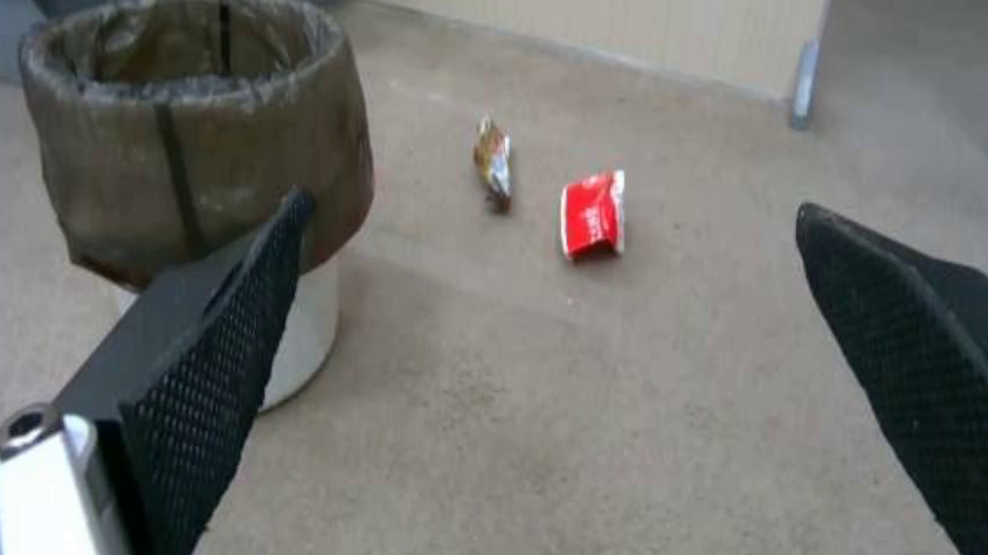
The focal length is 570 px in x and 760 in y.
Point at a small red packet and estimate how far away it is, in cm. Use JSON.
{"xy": [592, 209], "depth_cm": 82.0}
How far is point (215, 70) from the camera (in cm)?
62.5
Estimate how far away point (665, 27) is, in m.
1.375
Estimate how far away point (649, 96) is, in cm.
127.7
